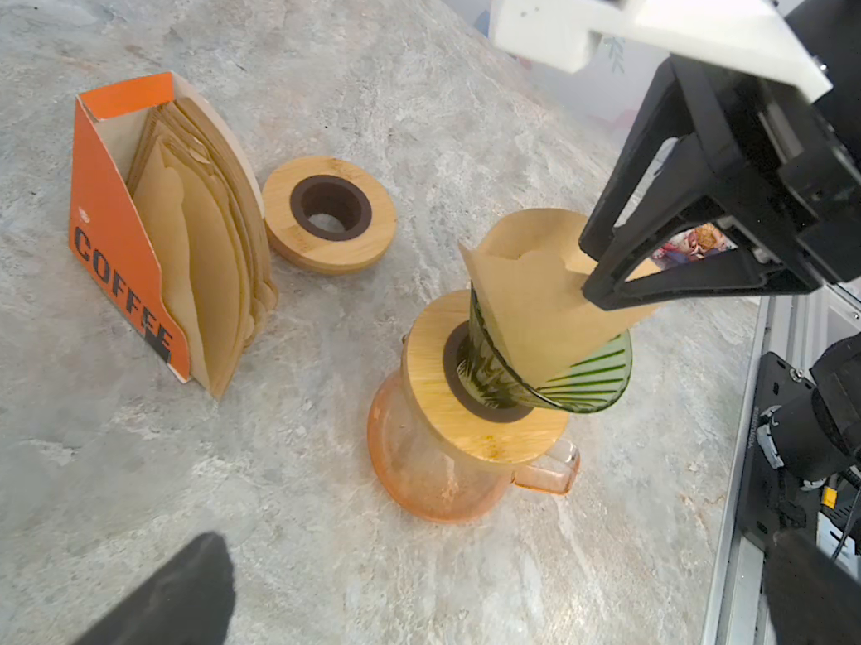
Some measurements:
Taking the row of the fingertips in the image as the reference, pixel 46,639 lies below it.
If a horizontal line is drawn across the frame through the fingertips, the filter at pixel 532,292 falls above it.
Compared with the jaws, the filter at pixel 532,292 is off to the right.
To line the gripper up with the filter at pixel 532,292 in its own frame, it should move 1.4 cm right and 3.8 cm down.
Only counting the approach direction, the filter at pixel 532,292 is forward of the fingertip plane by 14.3 cm.
